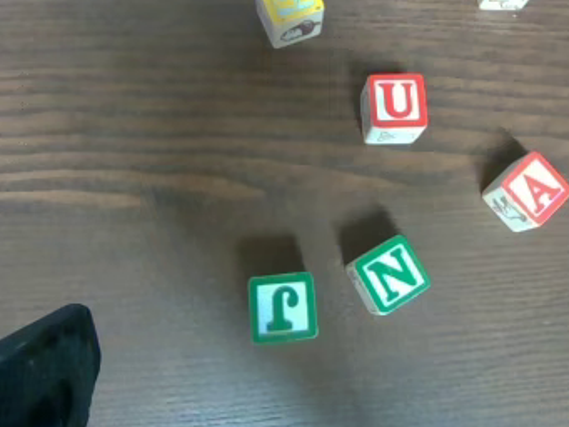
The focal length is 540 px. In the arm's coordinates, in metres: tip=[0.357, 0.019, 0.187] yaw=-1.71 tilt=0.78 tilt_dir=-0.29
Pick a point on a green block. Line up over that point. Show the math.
Green block: at (281, 292)
Spot straight below the gripper: (302, 328)
Offset right in the image ≈ -0.010 m
Offset up in the image ≈ 0.016 m
Image right, in the arm's axes = (cos(yaw), sin(yaw)) = (cos(-1.71), sin(-1.71)) = (-0.139, -0.990)
Image up, in the arm's axes = (-sin(yaw), cos(yaw)) = (0.990, -0.139)
Move = offset right × image right + offset up × image up = -0.010 × (-0.139, -0.990) + 0.016 × (0.990, -0.139) = (0.017, 0.008) m
New position = tip + move = (0.357, 0.019) + (0.017, 0.008) = (0.374, 0.027) m
Length of the move = √(0.017² + 0.008²) = 0.019 m
Lined up before the move (within 0.02 m)? 0.019 < 0.02, so yes
